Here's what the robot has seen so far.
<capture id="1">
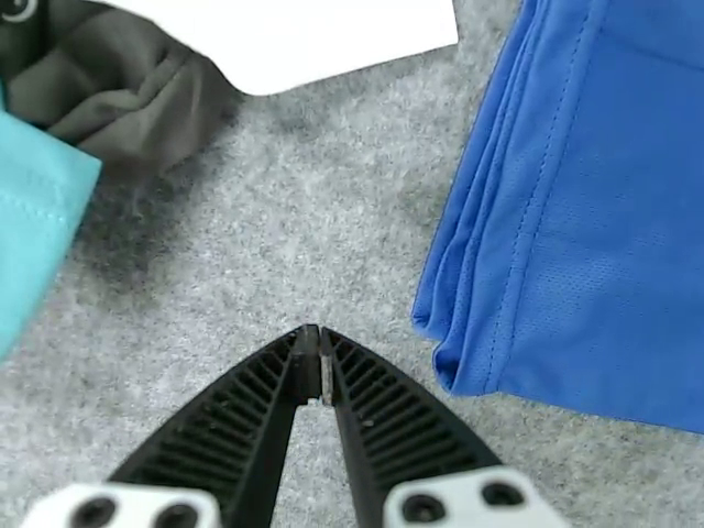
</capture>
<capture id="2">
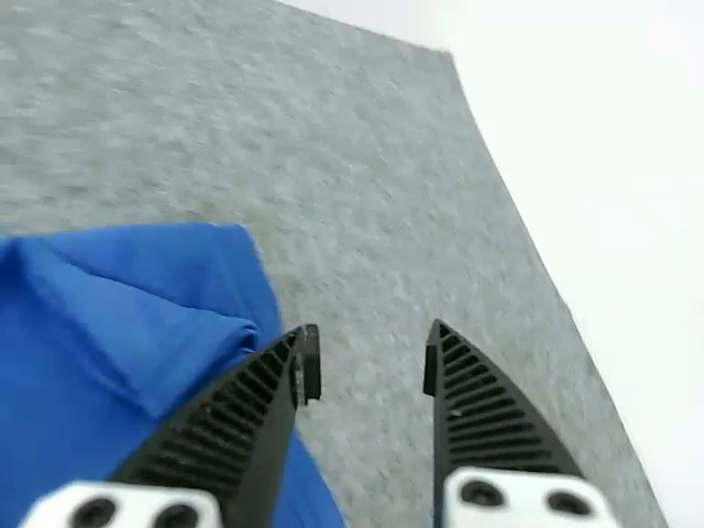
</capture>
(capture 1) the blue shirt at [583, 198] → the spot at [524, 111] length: 3.7 cm
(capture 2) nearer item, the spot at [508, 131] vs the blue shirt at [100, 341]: The blue shirt at [100, 341]
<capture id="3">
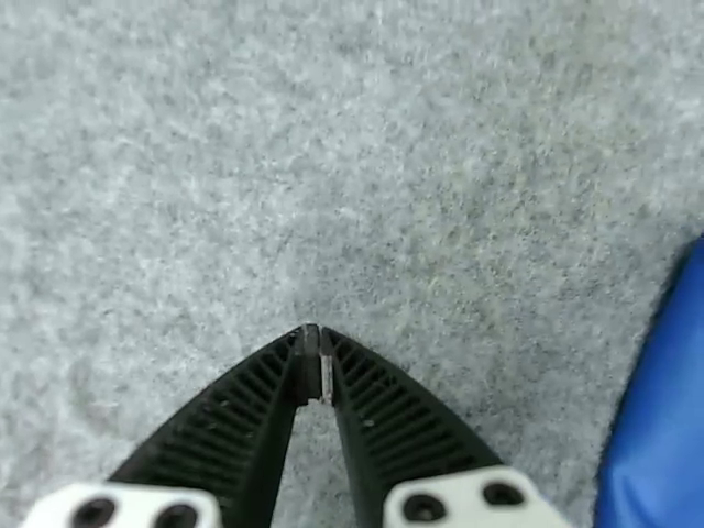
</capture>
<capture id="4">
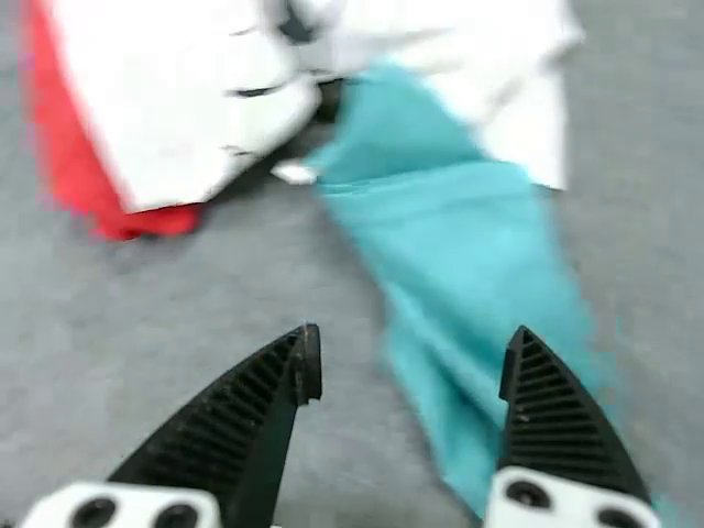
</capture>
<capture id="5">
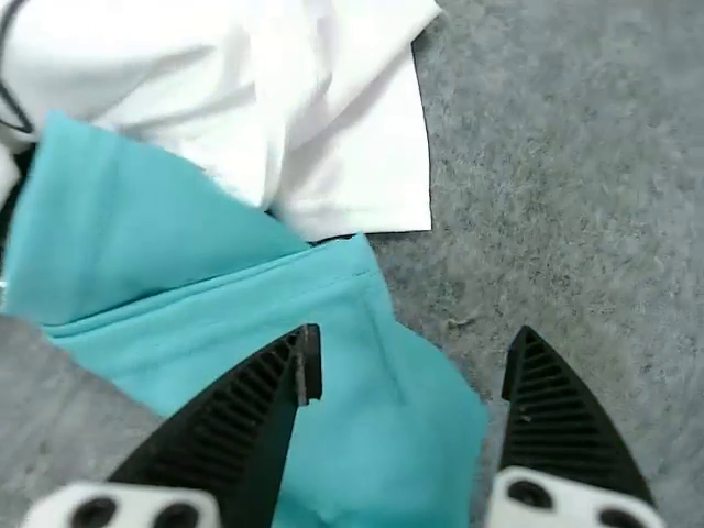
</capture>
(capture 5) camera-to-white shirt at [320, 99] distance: 20.1 cm
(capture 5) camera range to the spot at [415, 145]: 21.2 cm
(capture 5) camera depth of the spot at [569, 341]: 22.6 cm
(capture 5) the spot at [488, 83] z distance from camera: 22.0 cm
